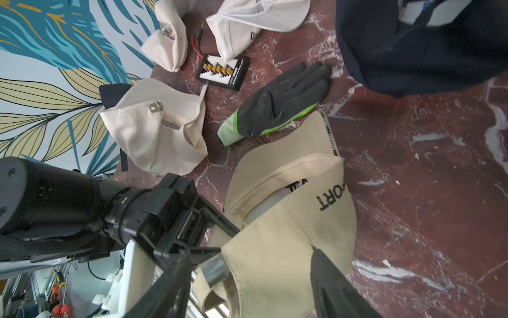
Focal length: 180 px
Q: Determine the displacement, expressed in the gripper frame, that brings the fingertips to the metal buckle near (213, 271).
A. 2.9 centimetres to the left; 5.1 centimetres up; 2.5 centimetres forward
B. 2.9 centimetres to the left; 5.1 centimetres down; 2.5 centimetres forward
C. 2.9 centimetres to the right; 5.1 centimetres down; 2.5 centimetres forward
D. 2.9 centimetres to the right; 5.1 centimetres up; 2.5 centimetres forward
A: B. 2.9 centimetres to the left; 5.1 centimetres down; 2.5 centimetres forward
